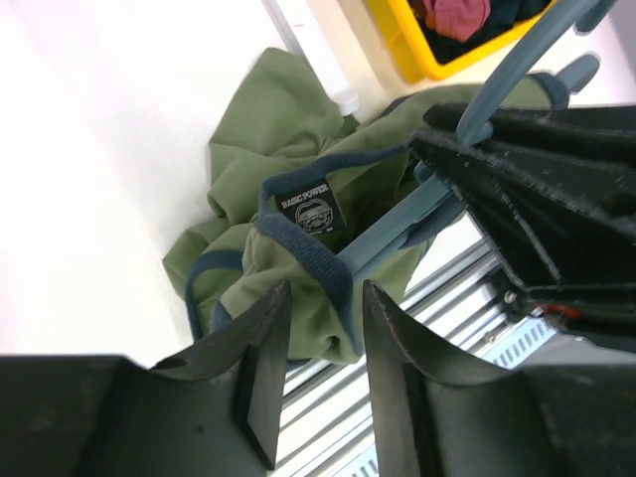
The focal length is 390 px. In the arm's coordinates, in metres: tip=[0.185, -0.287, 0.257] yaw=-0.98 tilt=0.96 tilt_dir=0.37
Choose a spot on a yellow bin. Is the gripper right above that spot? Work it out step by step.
Yellow bin: at (407, 44)
Where the gripper would land: (325, 289)
Error right in the picture ≈ 0.147 m
Error up in the picture ≈ 0.230 m
Picture right, in the arm's axes = (cos(yaw), sin(yaw)) = (cos(-0.98), sin(-0.98)) = (0.557, -0.830)
Picture up, in the arm's axes = (-sin(yaw), cos(yaw)) = (0.830, 0.557)
Move = error right · picture right + error up · picture up = 0.147 · (0.557, -0.830) + 0.230 · (0.830, 0.557) = (0.273, 0.006) m
Target = tip + move = (0.185, -0.287) + (0.273, 0.006) = (0.458, -0.281) m
Length of the move = √(0.273² + 0.006²) = 0.273 m
Lined up (within 0.02 m)? 0.273 ≥ 0.02, so no
